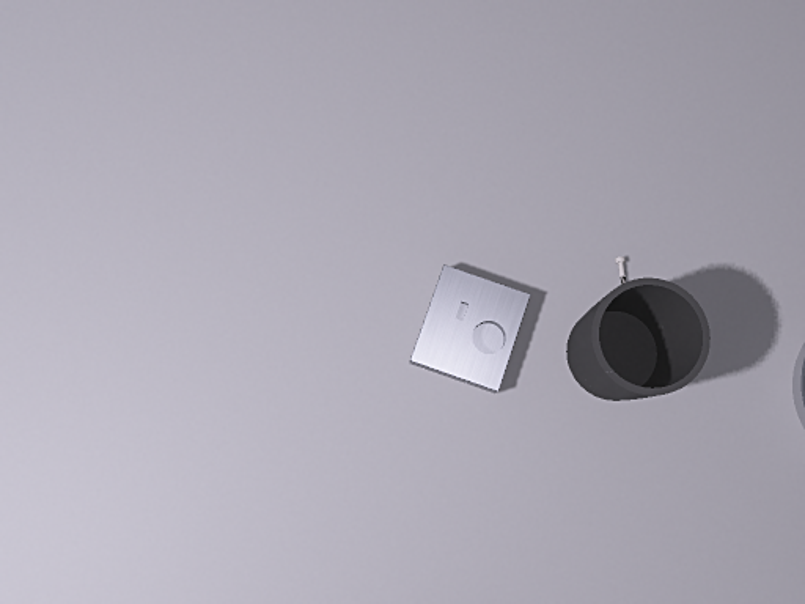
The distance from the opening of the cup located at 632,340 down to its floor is 9.9 cm.
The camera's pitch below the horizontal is 81°.
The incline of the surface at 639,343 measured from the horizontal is 0°.
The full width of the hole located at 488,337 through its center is 2.4 cm.
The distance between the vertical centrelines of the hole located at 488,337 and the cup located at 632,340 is 9.3 cm.
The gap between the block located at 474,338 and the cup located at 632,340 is 3.7 cm.
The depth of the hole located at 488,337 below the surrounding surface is 1.2 cm.
